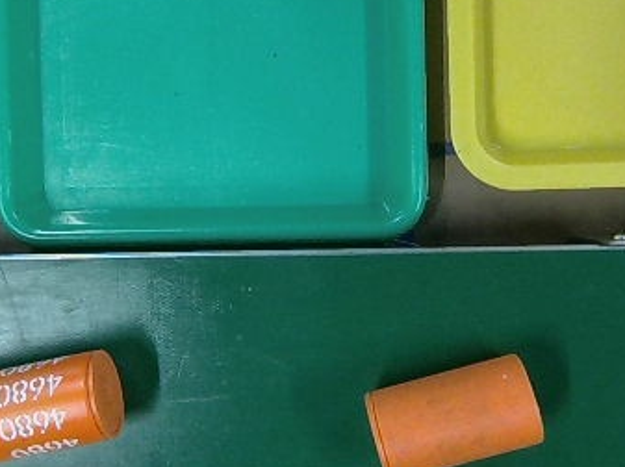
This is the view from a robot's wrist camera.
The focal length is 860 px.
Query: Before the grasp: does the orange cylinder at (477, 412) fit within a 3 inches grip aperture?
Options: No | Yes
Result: Yes
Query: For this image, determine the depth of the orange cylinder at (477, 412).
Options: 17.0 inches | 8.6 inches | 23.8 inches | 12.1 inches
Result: 17.0 inches
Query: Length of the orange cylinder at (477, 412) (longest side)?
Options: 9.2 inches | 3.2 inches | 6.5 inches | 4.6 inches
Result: 3.2 inches
